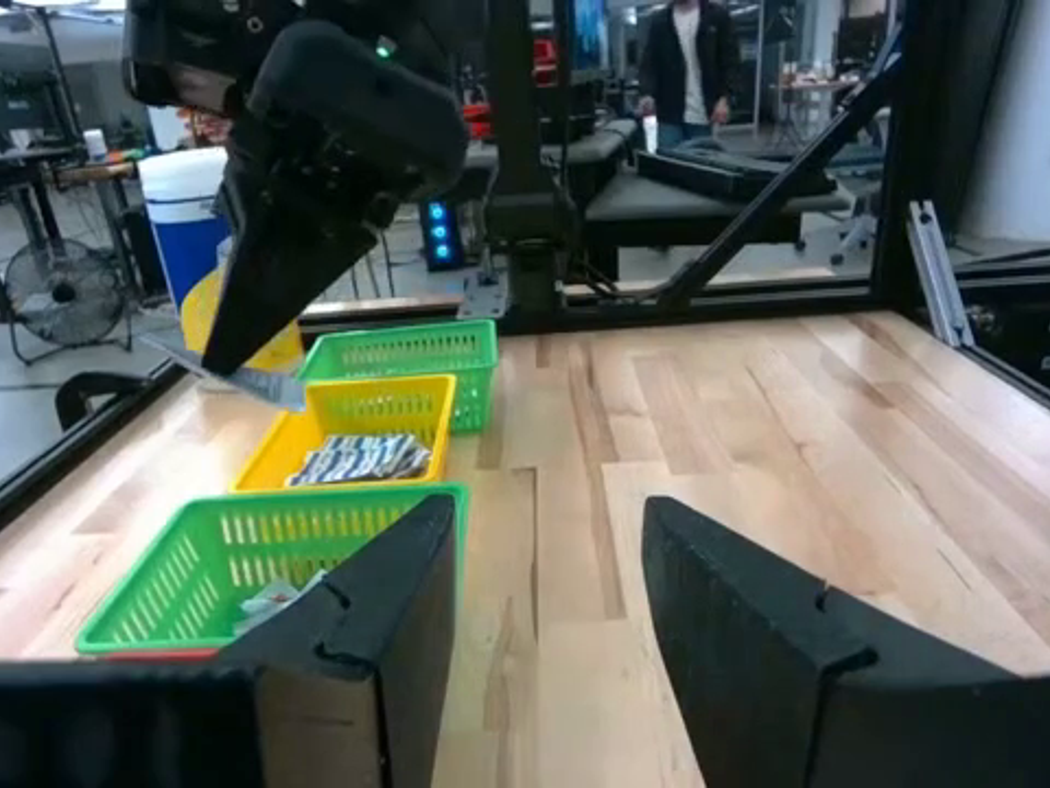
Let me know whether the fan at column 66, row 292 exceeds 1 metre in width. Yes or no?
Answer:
no
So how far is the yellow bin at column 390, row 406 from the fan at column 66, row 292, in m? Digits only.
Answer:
3.60
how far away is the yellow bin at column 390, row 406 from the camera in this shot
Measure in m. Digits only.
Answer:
0.57
